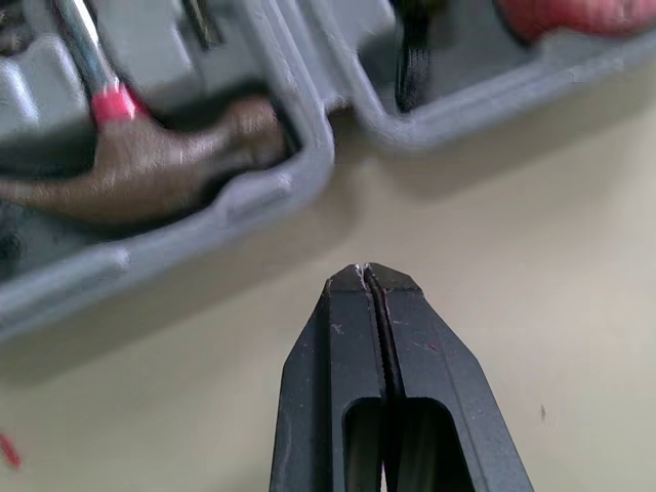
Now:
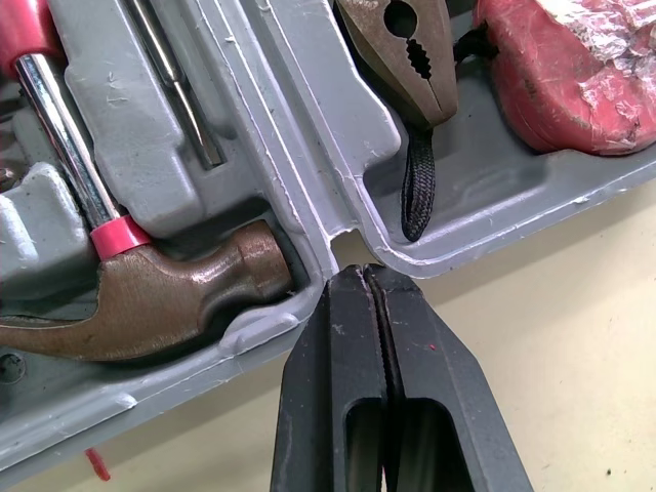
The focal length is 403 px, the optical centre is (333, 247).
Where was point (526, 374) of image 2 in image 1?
hidden
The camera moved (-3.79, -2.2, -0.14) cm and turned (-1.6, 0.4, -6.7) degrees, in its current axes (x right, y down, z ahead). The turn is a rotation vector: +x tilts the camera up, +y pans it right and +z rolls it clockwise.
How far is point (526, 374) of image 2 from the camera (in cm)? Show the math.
Same point in image 1: hidden, so can't triangulate
Depth: about 12.7 cm
